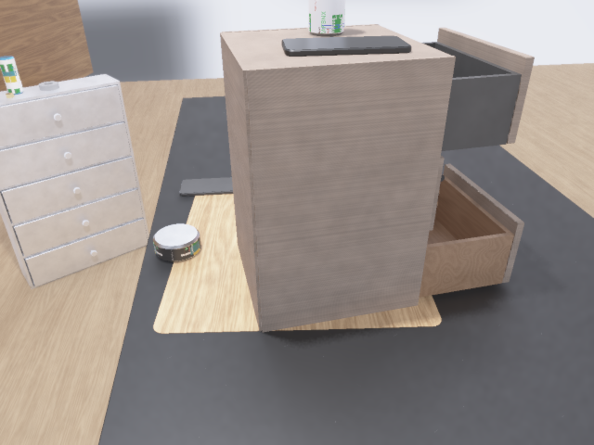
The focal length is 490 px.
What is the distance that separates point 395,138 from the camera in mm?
623

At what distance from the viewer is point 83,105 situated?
196.2 cm

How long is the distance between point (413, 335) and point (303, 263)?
20.0cm

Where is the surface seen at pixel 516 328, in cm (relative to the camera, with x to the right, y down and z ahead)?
(33.0, 16.0, 73.8)

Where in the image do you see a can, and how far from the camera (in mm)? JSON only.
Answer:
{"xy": [176, 243], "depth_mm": 881}

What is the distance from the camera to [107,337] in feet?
6.15

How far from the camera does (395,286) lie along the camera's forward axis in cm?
75.1

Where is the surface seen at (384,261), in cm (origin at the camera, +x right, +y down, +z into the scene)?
(12.9, 5.8, 72.2)

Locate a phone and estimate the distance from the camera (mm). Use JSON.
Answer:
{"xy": [206, 186], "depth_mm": 1136}

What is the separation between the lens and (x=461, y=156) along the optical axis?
130.1 centimetres

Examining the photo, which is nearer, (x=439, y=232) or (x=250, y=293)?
(x=250, y=293)

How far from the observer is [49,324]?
1.94 m

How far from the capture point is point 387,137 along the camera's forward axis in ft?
2.03

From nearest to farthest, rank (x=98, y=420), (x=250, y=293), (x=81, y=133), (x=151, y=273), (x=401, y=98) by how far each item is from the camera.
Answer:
(x=401, y=98) → (x=250, y=293) → (x=151, y=273) → (x=98, y=420) → (x=81, y=133)

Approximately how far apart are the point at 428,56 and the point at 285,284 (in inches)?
13.94

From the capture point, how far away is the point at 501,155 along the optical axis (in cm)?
130.5

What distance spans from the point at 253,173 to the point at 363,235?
0.19 metres

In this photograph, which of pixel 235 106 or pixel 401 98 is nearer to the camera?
pixel 401 98

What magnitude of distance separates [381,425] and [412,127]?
37.1 centimetres
